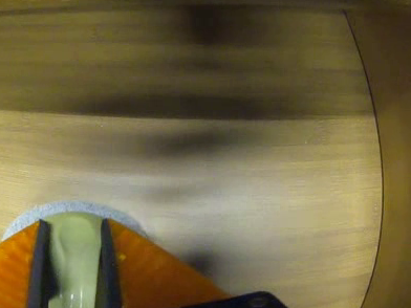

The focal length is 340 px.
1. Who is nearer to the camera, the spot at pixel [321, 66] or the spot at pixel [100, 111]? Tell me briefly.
The spot at pixel [100, 111] is the nearer one.
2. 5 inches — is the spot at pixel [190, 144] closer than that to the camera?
no
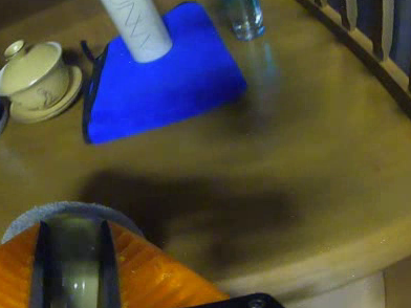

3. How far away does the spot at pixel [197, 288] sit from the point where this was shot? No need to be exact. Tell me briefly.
Somewhere near 4 inches.
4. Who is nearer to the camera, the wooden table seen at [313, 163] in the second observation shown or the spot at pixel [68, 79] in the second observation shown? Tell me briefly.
Should be the wooden table seen at [313, 163] in the second observation shown.
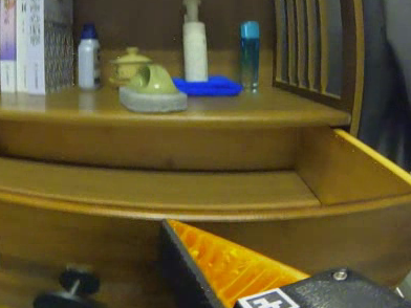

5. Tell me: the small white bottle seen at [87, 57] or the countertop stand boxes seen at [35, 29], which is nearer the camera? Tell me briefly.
It looks like the countertop stand boxes is nearer.
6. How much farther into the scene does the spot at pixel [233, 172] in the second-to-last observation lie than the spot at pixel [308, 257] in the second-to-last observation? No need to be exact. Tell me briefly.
It's 2 inches deeper.
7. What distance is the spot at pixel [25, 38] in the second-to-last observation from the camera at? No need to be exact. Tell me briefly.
About 14 inches.
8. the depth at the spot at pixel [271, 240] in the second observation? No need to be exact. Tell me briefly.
8 inches, roughly.
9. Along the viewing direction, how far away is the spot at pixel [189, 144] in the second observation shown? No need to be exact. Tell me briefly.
Its depth is about 11 inches.
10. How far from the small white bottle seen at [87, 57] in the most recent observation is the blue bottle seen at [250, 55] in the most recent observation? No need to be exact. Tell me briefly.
12 inches
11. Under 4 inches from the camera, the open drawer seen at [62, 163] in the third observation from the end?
no
